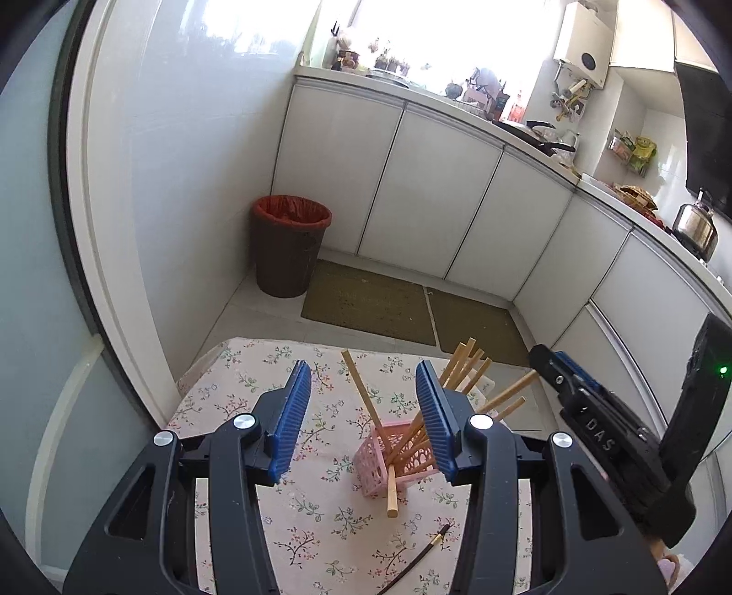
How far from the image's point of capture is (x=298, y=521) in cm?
26.2

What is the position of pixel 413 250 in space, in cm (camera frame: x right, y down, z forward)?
(19.4, -20.4, 114.6)

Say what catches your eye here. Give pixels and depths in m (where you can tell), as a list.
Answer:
- dark stick [414,562]
- pink holder [389,457]
- floral table [238,393]: 0.383 m

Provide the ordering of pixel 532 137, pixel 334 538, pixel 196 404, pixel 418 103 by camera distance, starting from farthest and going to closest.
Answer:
pixel 532 137
pixel 418 103
pixel 196 404
pixel 334 538

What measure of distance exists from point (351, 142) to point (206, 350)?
2.699 ft

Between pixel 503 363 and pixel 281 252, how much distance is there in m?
0.923

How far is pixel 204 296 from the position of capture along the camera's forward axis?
0.669 m

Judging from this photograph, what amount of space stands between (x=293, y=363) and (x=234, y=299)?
1.842 feet

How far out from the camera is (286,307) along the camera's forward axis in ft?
3.078

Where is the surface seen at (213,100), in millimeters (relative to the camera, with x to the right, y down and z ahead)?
(-295, -385, 384)

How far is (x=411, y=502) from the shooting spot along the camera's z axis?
31.9 centimetres

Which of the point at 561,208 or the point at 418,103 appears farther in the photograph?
the point at 561,208

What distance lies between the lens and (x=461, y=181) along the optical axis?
3.117ft

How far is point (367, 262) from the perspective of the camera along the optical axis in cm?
120.2

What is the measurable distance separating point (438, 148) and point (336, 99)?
15.61 inches

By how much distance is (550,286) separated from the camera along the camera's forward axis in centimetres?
101.9

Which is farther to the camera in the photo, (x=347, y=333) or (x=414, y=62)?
(x=414, y=62)

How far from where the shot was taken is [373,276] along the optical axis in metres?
1.227
